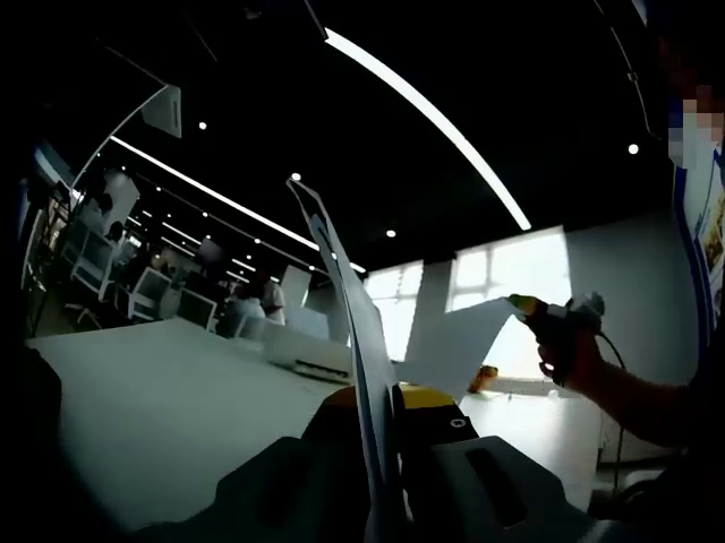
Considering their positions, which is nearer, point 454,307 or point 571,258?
point 571,258

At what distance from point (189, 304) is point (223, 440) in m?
2.40

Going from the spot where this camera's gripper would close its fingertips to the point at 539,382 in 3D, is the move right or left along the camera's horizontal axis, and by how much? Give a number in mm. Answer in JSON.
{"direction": "right", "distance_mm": 1554}

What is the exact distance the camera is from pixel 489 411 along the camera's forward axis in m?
0.71

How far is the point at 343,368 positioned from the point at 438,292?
2782 millimetres

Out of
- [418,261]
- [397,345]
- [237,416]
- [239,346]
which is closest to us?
[237,416]

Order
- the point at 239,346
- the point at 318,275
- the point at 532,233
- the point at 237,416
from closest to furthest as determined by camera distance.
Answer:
the point at 237,416 < the point at 239,346 < the point at 532,233 < the point at 318,275

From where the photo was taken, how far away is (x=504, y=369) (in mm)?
2212

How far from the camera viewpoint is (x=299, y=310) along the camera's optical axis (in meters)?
1.11

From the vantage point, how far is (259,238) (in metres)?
5.14

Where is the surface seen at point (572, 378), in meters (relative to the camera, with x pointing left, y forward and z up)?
(-0.281, 0.246, -0.158)

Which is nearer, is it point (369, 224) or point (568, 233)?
point (568, 233)

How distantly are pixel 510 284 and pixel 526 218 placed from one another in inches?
32.66

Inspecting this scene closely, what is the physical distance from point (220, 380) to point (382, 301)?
14.018ft

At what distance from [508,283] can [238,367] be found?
287.1 centimetres

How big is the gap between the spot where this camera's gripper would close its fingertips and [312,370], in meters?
0.77

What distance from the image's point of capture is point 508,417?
57.6 cm

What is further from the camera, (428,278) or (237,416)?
(428,278)

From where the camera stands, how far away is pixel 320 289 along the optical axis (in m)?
6.40

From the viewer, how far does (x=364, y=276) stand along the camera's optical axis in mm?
5424

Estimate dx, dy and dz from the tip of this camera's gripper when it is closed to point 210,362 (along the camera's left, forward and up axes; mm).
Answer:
(367, 259, -142)

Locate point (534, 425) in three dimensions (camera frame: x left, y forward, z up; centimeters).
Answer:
(-40.0, 44.4, -40.9)

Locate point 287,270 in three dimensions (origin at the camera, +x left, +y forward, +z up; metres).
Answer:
(2.419, 5.659, 0.040)

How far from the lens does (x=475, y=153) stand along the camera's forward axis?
1717 mm

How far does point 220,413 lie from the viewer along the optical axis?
18.8cm

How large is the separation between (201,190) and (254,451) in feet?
18.05

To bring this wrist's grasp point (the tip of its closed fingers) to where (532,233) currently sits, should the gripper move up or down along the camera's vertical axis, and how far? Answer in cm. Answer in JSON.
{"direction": "up", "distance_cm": 54.5}
